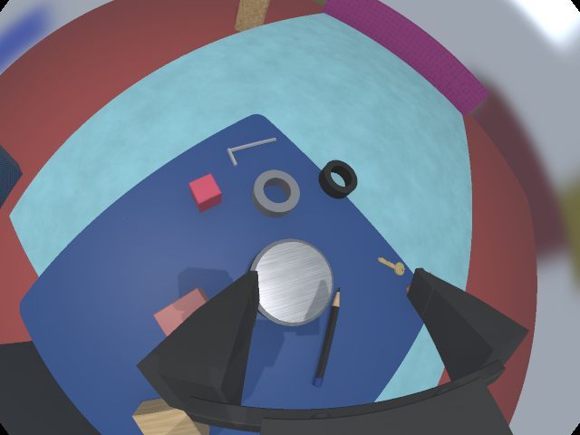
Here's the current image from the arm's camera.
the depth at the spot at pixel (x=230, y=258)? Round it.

22 cm

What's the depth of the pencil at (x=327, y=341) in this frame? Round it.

21 cm

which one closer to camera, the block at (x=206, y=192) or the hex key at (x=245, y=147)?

The block

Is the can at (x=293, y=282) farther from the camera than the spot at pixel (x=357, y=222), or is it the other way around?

The spot at pixel (x=357, y=222)

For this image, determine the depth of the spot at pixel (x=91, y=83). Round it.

96 cm

